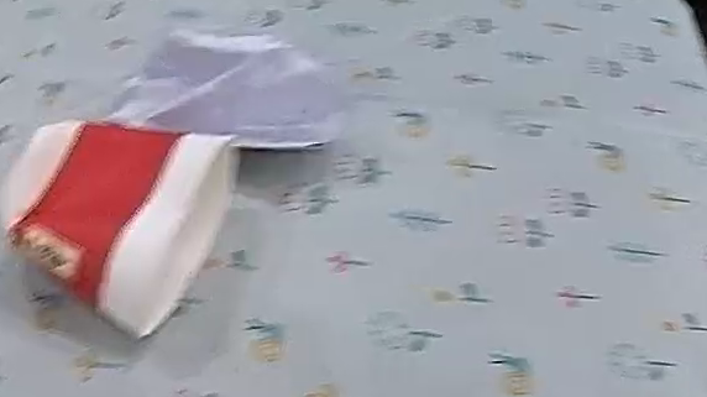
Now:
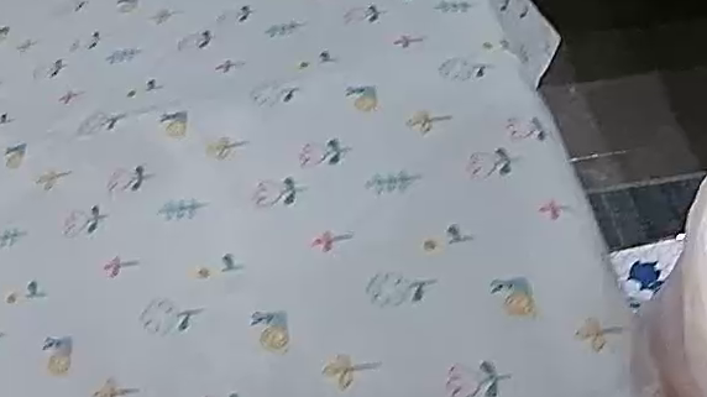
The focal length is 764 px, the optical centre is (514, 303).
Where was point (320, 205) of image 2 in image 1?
[564, 257]
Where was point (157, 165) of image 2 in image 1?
[392, 162]
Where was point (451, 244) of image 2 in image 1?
[687, 330]
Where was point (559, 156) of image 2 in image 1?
out of view
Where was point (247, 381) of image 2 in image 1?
out of view
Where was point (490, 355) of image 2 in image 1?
out of view
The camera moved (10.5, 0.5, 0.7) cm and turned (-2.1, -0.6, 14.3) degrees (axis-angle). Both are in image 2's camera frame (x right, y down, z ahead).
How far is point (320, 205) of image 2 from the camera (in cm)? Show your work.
Same point in image 1: (564, 257)
Lens distortion: small
With the camera's turn undone = (564, 257) rotated by (2.1, 0.6, -14.3) degrees = (556, 217)
Disparity in x = 556 − 320 = 236 px
Pixels from centre = 556 − 514 = 42 px
Depth = (focal length × move right − pixels from centre × move ahead) ÷ disparity = (764 × 10.5 − 42 × 0.7) ÷ 236 = (8022 − 29.4) ÷ 236 = 7992.6 ÷ 236 = 33.9 cm
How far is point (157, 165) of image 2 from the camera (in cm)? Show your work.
Same point in image 1: (392, 162)
Lens distortion: too large to triangulate
Depth by eye ≈ 34.0 cm
